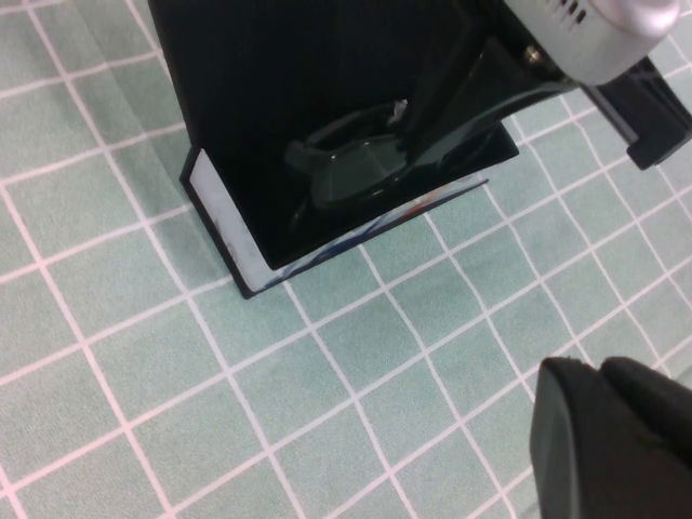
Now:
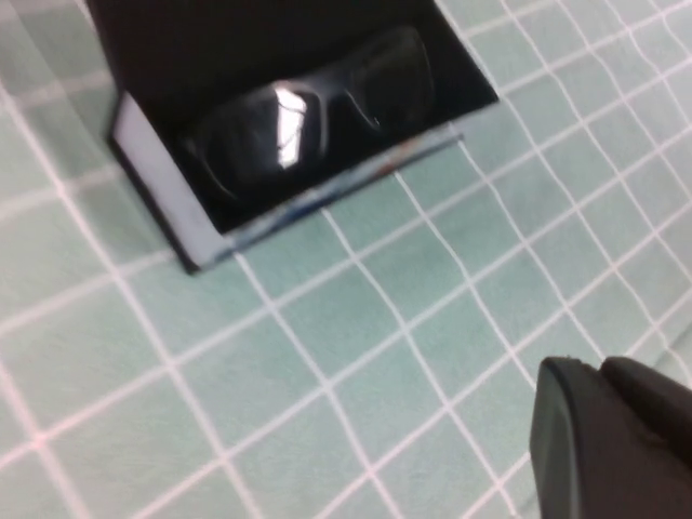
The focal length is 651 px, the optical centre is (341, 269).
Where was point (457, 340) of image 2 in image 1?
[473, 363]
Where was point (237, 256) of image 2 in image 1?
[284, 284]
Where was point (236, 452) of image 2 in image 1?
[278, 447]
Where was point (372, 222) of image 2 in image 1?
[402, 257]
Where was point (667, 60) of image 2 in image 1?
out of view
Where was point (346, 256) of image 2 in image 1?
[377, 286]
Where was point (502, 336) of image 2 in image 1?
[513, 364]
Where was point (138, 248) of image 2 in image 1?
[205, 274]
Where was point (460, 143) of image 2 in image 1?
[485, 186]
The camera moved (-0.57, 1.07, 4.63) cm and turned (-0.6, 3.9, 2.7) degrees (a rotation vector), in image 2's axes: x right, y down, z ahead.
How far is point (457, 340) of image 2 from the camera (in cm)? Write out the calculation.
In image 1: (473, 363)
Lens distortion: small
Without the rotation = (473, 363) rotated by (0.6, -3.9, -2.7) degrees = (431, 350)
Parallax in x = 431 - 457 = -26 px
Pixels from centre = 431 - 341 = 90 px
Depth = (focal length · move right - pixels from centre · move ahead) / parallax = (651 · (-0.57) - 90 · 4.63) / (-26) = (-371.07 - 416.7) / (-26) = -787.77 / (-26) = 30.3 cm
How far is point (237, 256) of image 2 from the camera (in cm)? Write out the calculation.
In image 1: (284, 284)
Lens distortion: small
Without the rotation = (284, 284) rotated by (0.6, -3.9, -2.7) degrees = (240, 281)
Parallax in y = 281 - 256 = 25 px
Pixels from centre = 281 - 269 = 12 px
Depth = (focal length · move down - pixels from centre · move ahead) / parallax = (651 · 1.07 - 12 · 4.63) / 25 = (696.57 - 55.56) / 25 = 641.01 / 25 = 25.6 cm
